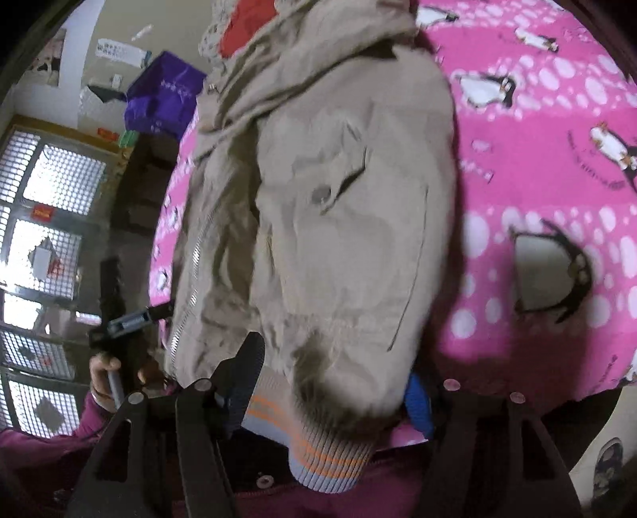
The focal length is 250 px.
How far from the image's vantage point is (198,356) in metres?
0.170

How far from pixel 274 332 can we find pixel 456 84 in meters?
0.237

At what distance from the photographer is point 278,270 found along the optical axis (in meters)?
0.181

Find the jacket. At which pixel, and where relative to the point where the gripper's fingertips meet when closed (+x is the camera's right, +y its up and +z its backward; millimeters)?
(339, 222), offset (9, 67, -17)

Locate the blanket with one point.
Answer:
[557,179]

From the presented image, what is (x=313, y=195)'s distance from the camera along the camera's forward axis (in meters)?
0.167

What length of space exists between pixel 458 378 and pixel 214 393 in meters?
0.113

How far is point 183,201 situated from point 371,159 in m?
0.446

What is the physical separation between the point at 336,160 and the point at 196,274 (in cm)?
14.2

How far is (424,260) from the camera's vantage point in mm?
100

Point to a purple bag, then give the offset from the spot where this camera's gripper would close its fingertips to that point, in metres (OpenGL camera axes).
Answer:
(163, 99), offset (-0.548, 0.629, -0.415)

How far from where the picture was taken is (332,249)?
145mm

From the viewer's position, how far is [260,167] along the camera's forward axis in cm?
22.8

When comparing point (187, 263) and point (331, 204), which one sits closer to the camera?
point (331, 204)

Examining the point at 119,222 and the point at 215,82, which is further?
the point at 119,222

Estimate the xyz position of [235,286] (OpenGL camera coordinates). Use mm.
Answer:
(-71, -11, -189)

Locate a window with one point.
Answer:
(40,238)

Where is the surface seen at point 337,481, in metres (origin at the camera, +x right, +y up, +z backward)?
(0.007, -0.101, -0.087)

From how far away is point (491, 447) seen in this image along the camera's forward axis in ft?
0.161

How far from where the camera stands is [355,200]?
141mm

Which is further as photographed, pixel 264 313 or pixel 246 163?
pixel 246 163
